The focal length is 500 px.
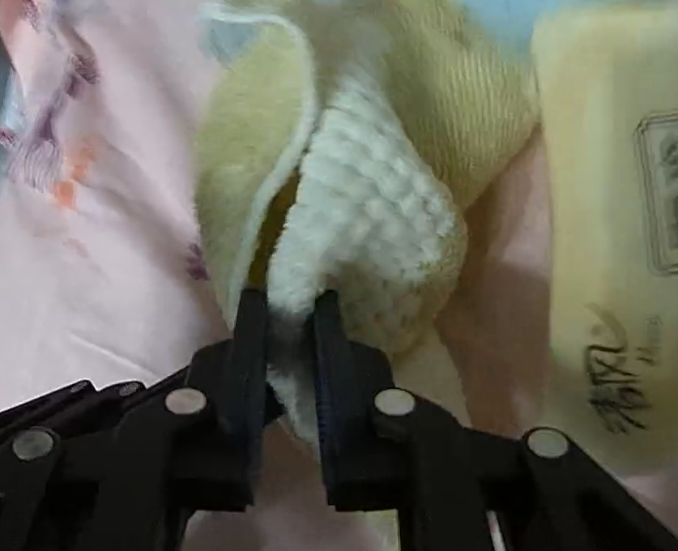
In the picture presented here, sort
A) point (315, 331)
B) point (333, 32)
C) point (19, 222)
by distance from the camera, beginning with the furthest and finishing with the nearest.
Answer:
point (19, 222), point (333, 32), point (315, 331)

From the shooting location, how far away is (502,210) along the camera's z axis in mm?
163

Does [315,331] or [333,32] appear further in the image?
[333,32]

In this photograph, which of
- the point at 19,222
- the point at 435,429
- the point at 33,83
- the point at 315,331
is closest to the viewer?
the point at 435,429

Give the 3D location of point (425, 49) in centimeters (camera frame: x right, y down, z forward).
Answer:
(2.7, -6.5, 13.5)

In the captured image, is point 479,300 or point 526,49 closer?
point 526,49

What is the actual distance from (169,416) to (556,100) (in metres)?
0.111

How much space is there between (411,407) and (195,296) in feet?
0.509

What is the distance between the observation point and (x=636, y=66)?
99 mm

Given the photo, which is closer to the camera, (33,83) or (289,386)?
(289,386)

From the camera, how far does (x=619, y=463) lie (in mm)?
89

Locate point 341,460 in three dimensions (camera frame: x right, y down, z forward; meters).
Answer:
(0.001, 0.028, 0.073)

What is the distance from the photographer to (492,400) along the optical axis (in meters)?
0.151

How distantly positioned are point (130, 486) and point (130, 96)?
10.54 inches

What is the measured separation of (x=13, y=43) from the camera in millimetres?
517

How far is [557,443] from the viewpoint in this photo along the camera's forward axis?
72 mm

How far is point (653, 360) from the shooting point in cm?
8.7

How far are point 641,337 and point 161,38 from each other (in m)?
0.298

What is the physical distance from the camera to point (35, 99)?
1.125 ft

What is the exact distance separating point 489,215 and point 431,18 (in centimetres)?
6.8

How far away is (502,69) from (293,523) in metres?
0.169

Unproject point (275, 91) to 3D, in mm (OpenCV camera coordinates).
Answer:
(-16, -46, 120)

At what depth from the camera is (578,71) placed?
10.8 centimetres
